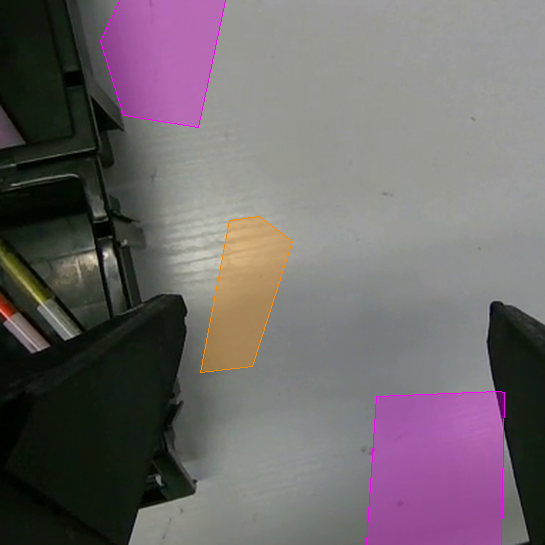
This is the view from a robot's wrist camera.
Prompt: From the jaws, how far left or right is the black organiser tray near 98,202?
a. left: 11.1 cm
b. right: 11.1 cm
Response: a

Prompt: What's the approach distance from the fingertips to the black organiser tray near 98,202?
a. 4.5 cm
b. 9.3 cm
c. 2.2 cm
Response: b

